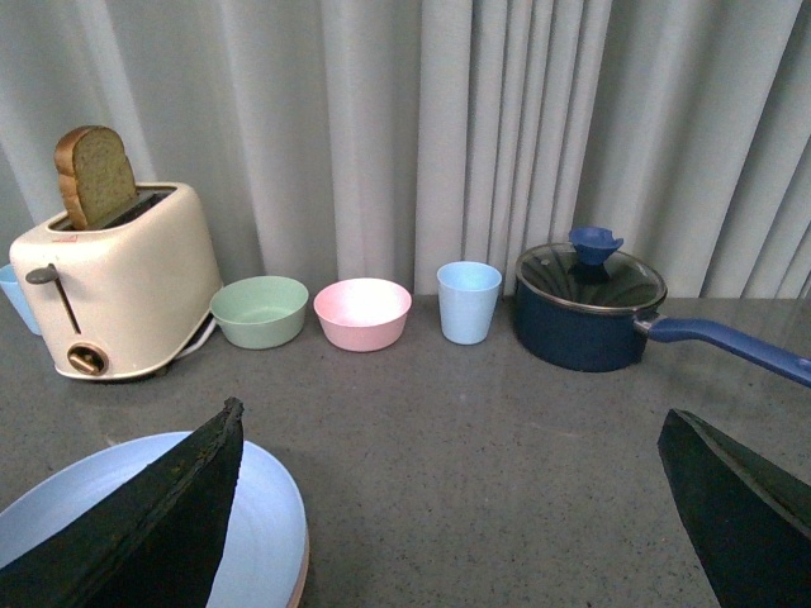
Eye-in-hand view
Which way to the light blue plate seen at column 266, row 541 from the tool tip, left or right? Answer: Left, no doubt.
wrist view, fingers at the light blue plate seen at column 266, row 541, up or down? Answer: That's a move down.
How far forward of the tool tip is the light blue plate seen at column 266, row 541, along the tool axis? (in cm) Round it. Answer: About 15 cm.
